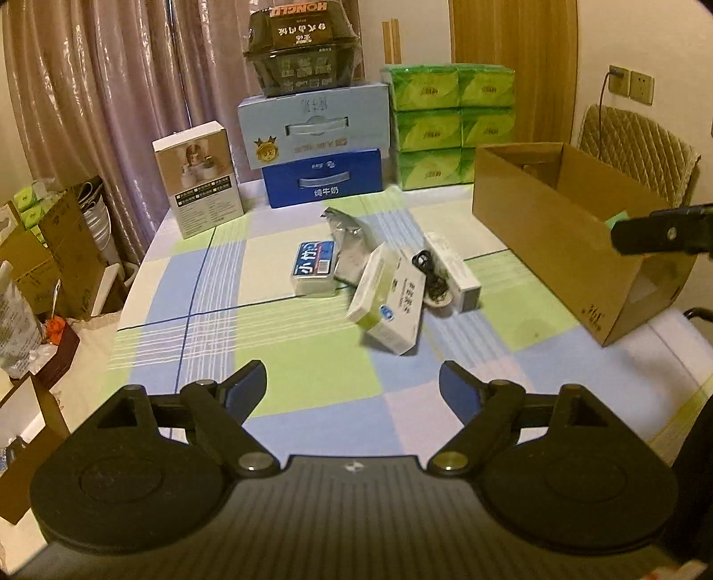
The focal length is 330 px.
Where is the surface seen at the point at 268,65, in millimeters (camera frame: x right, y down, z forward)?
(-145, -372, 463)

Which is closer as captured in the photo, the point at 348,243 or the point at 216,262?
the point at 348,243

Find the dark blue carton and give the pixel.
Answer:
[323, 179]

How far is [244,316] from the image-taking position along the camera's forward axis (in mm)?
399

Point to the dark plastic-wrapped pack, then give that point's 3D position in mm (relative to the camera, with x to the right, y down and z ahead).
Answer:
(303, 49), at (-83, -389, 446)

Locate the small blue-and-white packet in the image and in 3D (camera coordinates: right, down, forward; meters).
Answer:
[313,267], at (-0.051, -0.023, 0.414)

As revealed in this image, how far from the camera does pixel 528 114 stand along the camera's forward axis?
31.58 inches

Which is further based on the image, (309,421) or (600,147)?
(600,147)

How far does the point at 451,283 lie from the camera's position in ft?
1.232

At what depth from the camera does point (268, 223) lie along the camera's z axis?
581 mm

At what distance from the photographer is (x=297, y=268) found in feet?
1.363

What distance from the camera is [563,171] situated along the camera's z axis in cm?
51.9

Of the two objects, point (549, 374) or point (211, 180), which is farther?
point (211, 180)

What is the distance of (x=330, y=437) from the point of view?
0.269m

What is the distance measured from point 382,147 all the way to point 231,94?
3.522ft

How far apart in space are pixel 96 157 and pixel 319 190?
131.6cm

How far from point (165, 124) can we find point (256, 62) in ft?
3.509

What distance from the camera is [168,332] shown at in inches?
15.15

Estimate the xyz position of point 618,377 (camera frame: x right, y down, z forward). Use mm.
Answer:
(288, 100, 266)

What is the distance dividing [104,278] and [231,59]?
3.572 ft
